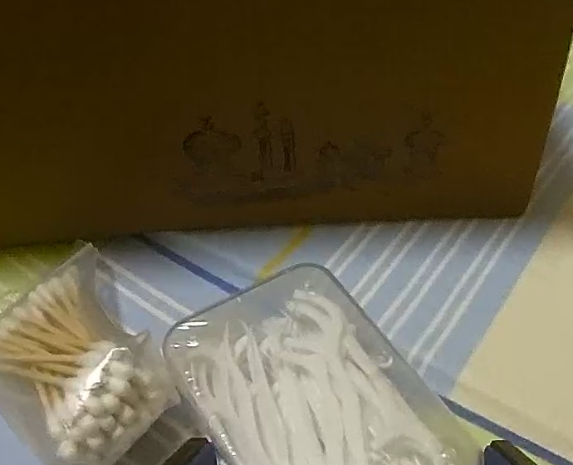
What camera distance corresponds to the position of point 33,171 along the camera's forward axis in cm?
21.3

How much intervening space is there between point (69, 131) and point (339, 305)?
10.7 cm

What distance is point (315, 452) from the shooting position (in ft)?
0.491

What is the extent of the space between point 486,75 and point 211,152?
92 millimetres

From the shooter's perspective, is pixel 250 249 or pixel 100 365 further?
pixel 250 249

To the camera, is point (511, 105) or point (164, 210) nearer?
point (511, 105)

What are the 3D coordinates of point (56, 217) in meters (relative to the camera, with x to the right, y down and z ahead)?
(-0.089, -0.007, 0.230)

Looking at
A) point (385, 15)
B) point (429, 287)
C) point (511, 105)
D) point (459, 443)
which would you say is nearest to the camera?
point (459, 443)

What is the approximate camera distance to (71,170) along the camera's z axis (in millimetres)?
213

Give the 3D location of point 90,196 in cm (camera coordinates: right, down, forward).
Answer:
(-7.2, -1.4, 22.2)

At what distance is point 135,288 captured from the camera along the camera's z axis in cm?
22.4

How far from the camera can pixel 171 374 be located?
6.77 inches

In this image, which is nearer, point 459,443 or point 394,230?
point 459,443

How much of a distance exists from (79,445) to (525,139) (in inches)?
6.66

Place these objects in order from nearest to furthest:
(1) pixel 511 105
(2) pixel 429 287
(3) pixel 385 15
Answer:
(3) pixel 385 15, (1) pixel 511 105, (2) pixel 429 287

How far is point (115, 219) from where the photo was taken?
0.232m

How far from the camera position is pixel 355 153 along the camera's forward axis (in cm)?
20.8

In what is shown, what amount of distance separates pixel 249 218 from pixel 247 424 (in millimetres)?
93

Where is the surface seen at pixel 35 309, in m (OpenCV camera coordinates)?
(-0.087, 0.024, 0.201)

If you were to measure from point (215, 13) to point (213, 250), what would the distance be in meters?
0.094

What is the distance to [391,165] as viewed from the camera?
0.695 ft

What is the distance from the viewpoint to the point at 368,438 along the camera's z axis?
0.150 m

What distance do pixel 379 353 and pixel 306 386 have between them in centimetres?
2.2
